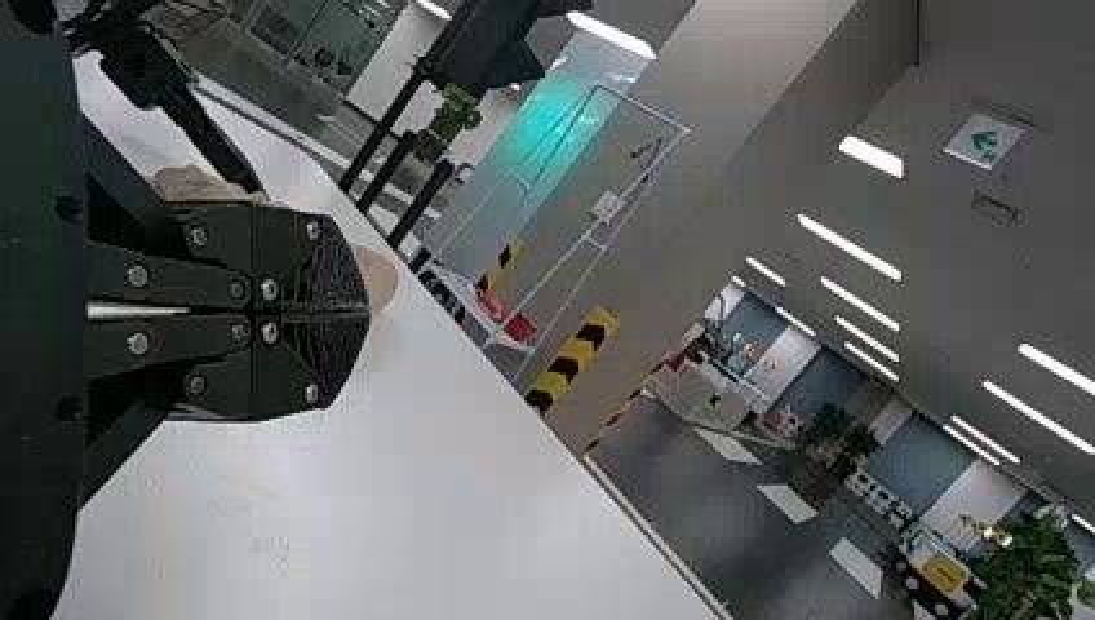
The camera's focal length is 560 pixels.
> Tell me how wide the white label @ (987, 138) is.
The real width of the white label @ (987, 138) is roughly 0.23 m.
> Need depth of the white label @ (987, 138) from the camera.
Looking through the camera, the white label @ (987, 138) is about 2.66 m away.
